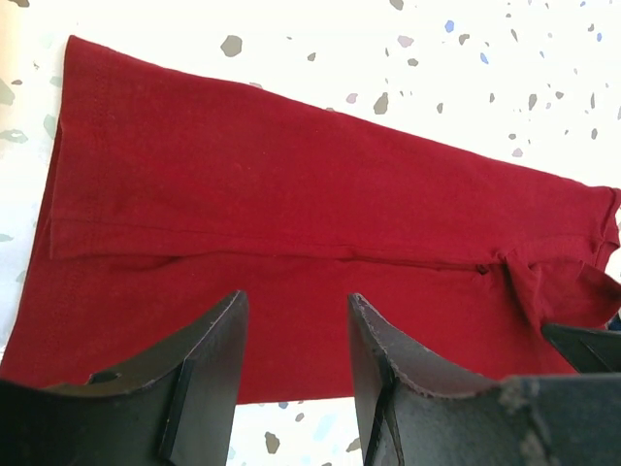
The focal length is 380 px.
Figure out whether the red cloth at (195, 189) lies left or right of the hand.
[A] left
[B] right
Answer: A
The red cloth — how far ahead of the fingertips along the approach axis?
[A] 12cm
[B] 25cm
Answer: A
